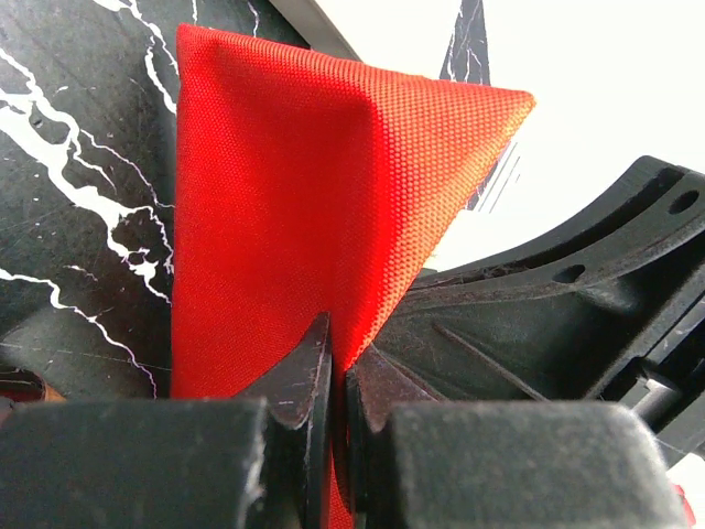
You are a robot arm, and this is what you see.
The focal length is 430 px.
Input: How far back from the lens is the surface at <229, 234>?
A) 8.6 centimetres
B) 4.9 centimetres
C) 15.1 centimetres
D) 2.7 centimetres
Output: C
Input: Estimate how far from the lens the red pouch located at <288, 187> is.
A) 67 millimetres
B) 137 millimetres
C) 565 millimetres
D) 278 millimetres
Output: B
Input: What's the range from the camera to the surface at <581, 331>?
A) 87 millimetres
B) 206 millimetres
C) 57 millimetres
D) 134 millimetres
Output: D
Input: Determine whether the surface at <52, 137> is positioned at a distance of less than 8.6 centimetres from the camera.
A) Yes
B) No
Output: B
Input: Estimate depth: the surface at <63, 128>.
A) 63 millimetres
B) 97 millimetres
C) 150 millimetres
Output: C
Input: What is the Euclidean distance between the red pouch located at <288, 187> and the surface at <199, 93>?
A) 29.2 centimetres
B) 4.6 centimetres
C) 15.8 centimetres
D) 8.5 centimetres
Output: B
